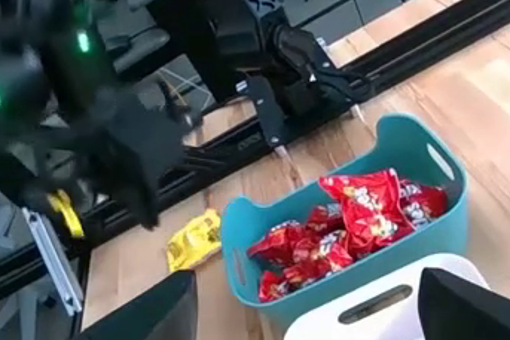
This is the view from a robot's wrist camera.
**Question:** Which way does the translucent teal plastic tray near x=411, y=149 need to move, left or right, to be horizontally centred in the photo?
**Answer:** left

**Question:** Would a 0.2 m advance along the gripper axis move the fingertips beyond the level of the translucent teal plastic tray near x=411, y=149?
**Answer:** no

